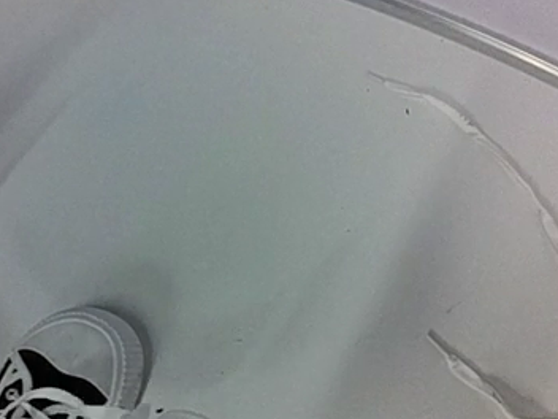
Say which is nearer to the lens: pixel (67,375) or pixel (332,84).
Pixel (67,375)
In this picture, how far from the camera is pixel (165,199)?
41.4 cm
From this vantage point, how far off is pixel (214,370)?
35.1 cm
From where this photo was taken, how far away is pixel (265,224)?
39.8 cm
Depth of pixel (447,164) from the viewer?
41.4 cm
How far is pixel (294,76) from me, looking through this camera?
46.2 cm
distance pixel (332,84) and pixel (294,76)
3.4 cm
